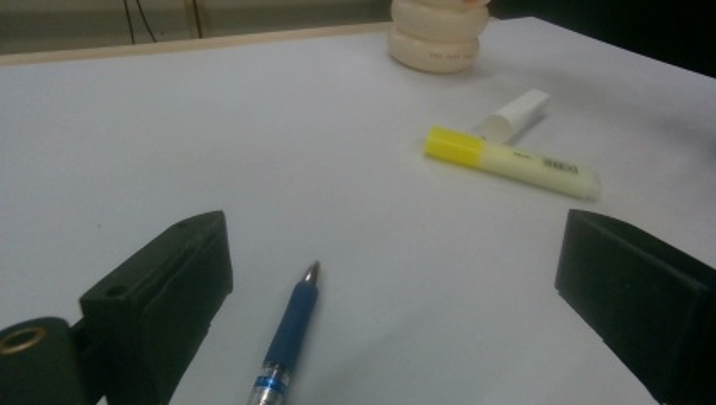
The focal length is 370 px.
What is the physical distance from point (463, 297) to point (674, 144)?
0.947 ft

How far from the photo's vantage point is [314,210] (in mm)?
218

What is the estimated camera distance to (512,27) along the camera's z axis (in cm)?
55.8

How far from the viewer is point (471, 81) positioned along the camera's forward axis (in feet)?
1.268

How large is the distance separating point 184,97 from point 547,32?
52.7 centimetres

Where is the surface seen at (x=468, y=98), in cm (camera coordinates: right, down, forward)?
(10.7, -10.1, 35.5)

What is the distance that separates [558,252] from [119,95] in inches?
13.48

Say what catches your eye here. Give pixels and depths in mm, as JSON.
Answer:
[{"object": "blue pen", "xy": [291, 331], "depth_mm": 148}]

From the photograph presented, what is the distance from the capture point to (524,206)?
23.9cm

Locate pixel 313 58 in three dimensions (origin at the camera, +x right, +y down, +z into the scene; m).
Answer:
(-0.048, -0.154, 0.390)

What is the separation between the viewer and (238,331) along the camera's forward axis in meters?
0.157

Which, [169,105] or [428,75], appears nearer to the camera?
[169,105]

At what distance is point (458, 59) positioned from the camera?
38.4 cm

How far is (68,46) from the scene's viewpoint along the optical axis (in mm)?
1158

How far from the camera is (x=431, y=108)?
1.085ft

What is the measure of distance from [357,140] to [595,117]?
24.4 cm

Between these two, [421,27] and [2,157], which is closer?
[2,157]

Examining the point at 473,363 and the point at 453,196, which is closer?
the point at 473,363
